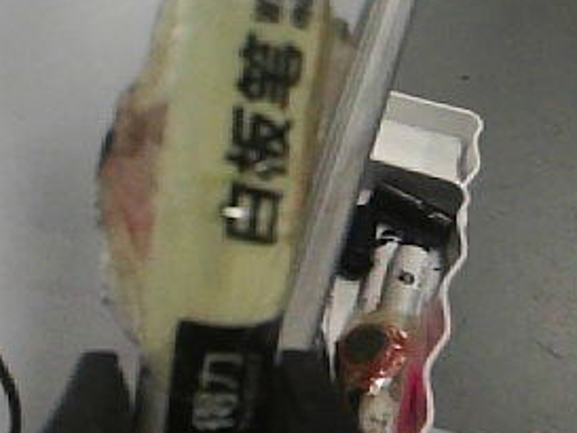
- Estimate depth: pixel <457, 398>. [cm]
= 123.0
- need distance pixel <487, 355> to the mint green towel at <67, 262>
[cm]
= Not visible
